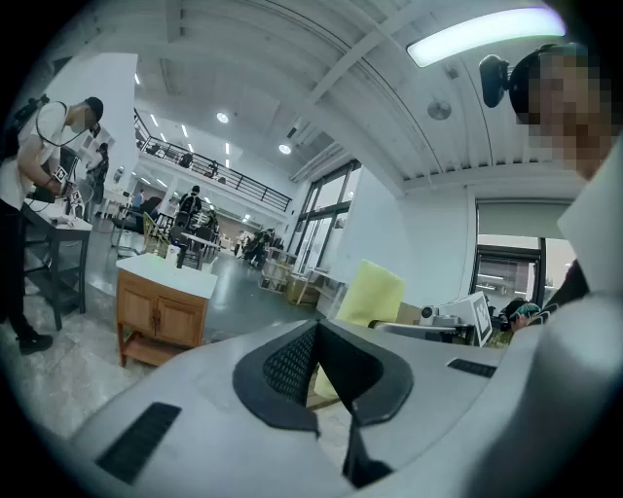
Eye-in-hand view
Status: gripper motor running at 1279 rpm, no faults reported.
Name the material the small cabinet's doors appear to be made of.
They appear to be made of wood.
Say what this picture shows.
A fisheye view of a bright, busy indoor workspace with people, furniture and a railed upper level, seen past a grey device with a black V-shaped opening.
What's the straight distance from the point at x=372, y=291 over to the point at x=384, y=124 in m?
2.07
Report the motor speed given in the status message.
1279 rpm
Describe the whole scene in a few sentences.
A large white hall with a high ceiling, bright lights and tall windows holds several tables, chairs and people. A person in a cap and light top works at a dark stand on the left, and a small cabinet with a pale top stands nearby. On the right, close to the camera, is a person whose face is pixelated.
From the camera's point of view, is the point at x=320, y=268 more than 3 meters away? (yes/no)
Yes.
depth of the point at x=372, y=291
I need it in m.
0.13
